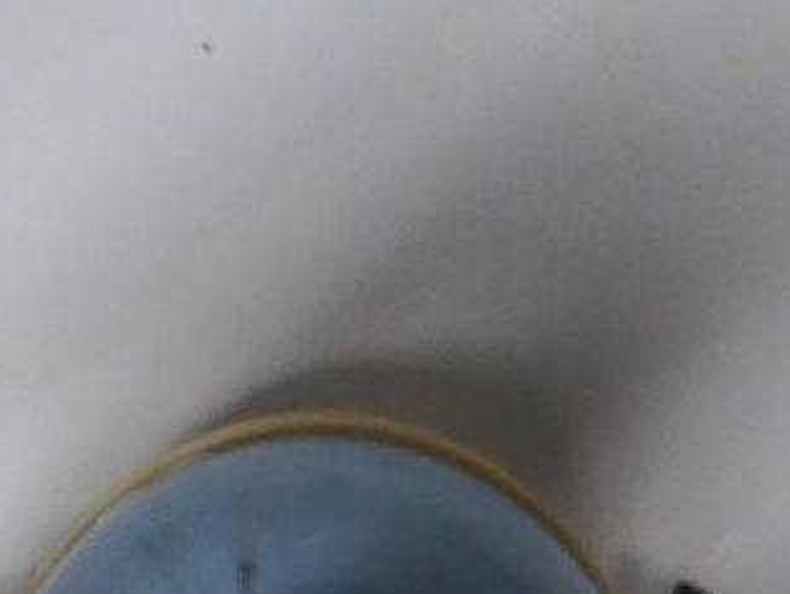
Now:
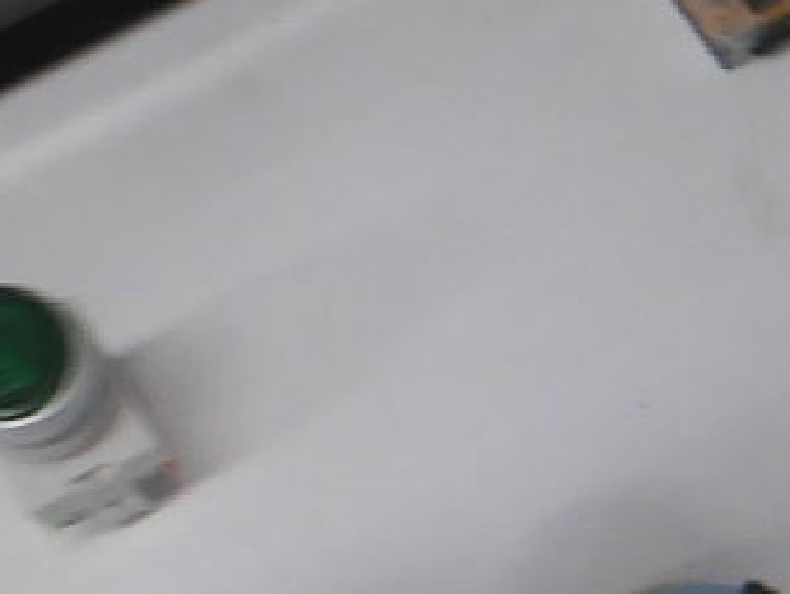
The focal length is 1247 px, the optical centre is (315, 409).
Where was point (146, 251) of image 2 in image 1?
out of view
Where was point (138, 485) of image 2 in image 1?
out of view
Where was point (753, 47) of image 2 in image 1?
out of view
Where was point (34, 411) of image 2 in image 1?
out of view
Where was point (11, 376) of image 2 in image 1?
out of view
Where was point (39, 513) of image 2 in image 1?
out of view
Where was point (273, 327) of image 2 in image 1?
out of view
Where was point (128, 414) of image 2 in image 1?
out of view
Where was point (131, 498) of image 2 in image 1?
out of view
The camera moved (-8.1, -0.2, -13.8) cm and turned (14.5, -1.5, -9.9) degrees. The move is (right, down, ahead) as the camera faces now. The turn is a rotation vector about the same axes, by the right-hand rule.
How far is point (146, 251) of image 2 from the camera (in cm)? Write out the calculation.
Match in image 1: out of view, so can't triangulate
Estimated depth ≈ 30.5 cm
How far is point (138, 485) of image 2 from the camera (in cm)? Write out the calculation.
Match in image 1: out of view, so can't triangulate
Estimated depth ≈ 26.2 cm
